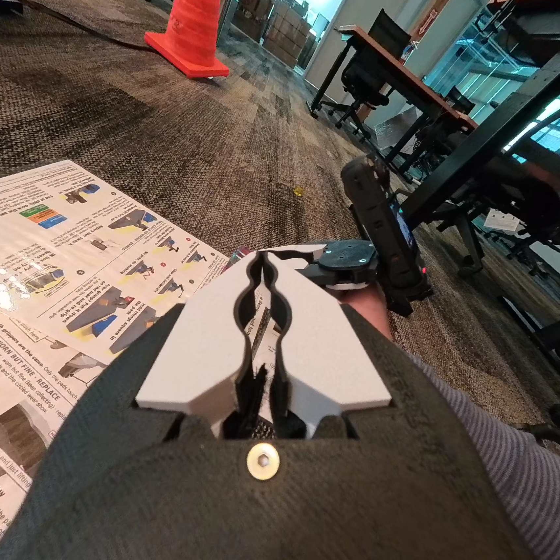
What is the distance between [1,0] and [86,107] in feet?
1.360

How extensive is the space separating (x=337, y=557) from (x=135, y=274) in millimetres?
407

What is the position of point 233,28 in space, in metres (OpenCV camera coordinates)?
(-0.820, -4.378, 4.588)

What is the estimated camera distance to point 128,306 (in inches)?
13.37

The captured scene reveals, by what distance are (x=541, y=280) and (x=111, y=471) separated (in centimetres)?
459.3

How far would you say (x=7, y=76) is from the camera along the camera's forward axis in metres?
0.510

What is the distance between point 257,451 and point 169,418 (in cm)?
2.3

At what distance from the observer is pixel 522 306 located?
69.79 inches

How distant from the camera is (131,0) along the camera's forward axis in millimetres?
1652

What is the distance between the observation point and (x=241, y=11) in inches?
191.96

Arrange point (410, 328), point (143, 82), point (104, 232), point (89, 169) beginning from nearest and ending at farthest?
1. point (104, 232)
2. point (89, 169)
3. point (410, 328)
4. point (143, 82)

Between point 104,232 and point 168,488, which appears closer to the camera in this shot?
point 168,488

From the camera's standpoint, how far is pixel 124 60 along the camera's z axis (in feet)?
2.953

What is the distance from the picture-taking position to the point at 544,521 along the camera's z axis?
0.200m

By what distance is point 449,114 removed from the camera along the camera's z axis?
245.0cm

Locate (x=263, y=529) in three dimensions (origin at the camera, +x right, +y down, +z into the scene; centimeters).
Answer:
(-0.3, 4.0, 4.2)

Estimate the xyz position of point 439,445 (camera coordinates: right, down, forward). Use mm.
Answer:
(34, 35, 58)

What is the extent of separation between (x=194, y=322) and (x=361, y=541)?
0.066 m

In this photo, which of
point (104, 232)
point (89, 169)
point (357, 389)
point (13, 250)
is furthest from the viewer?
point (89, 169)

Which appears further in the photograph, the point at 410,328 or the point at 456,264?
the point at 456,264

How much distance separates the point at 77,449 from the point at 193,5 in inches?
62.47

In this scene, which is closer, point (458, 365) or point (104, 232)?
point (104, 232)

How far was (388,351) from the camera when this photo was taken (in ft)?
0.262
